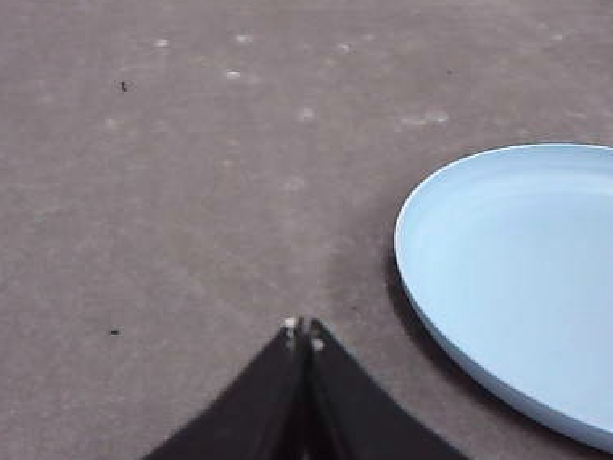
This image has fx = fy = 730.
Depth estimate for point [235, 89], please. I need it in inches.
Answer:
I'd estimate 19.3 inches.
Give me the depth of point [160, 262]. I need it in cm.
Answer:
Somewhere near 33.2 centimeters.
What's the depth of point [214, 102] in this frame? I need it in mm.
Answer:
Point [214, 102] sits about 472 millimeters away.
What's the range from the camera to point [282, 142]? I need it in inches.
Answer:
It's about 17.0 inches away.
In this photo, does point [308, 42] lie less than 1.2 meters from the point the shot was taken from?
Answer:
Yep
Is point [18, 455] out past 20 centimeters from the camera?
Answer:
Yep
